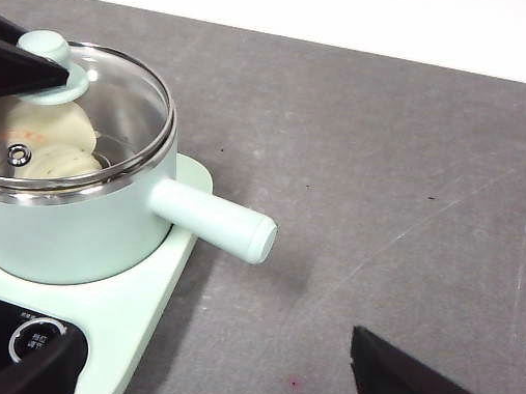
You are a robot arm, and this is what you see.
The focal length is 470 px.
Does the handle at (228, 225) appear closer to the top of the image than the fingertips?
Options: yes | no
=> yes
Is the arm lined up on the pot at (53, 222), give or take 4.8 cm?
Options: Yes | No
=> No
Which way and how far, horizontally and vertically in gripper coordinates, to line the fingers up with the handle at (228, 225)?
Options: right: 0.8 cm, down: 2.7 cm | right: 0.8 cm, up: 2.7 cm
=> right: 0.8 cm, down: 2.7 cm
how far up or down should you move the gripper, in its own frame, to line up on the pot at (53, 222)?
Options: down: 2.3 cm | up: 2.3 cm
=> down: 2.3 cm
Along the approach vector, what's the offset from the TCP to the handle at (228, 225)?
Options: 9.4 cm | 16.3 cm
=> 16.3 cm
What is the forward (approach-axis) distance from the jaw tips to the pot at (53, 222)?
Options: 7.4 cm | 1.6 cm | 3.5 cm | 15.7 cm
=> 15.7 cm
